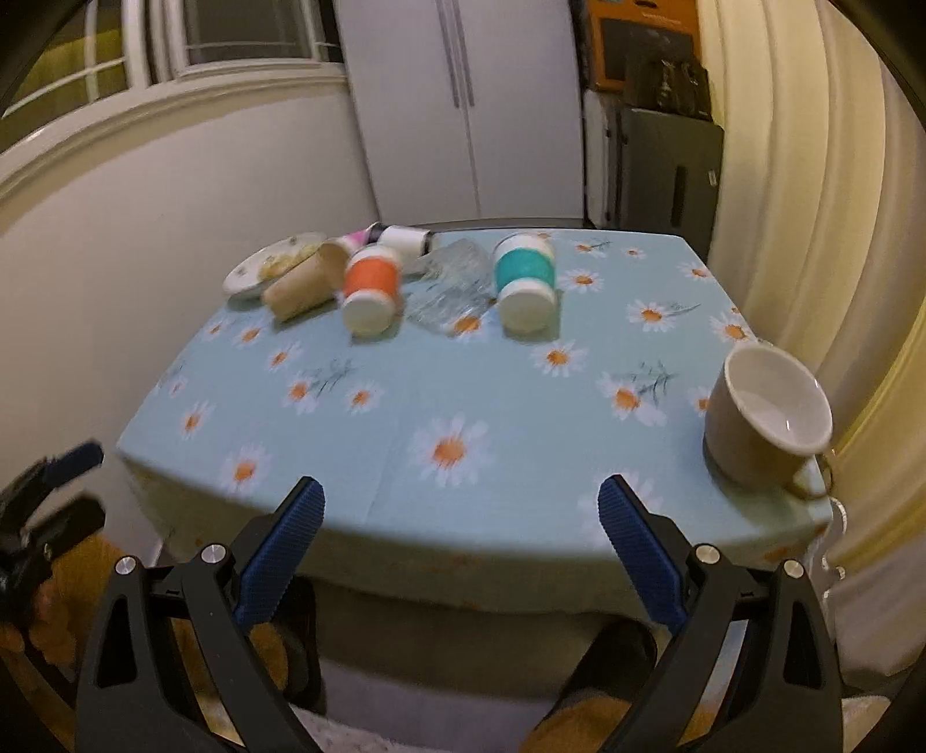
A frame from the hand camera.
Input: To put the beige mug at (753, 448) on the opposite side of the teal-banded cup at (525, 260) in the camera's view, should it be moved right or left?
Output: Left.
Input: Subtracting the camera distance of the teal-banded cup at (525, 260) from that of the beige mug at (753, 448), is the result positive or negative?
Output: Negative.
Input: If objects are stored in an array ordered by image column, with index 0 at the left, which gets index 0: the beige mug at (753, 448) or the teal-banded cup at (525, 260)?
Output: The teal-banded cup.
Input: A robot ignoring depth compares the image sizes of the beige mug at (753, 448) and the teal-banded cup at (525, 260). Would it underestimate or overestimate the true size of the teal-banded cup at (525, 260) relative to the beige mug at (753, 448)?
Output: Underestimate.
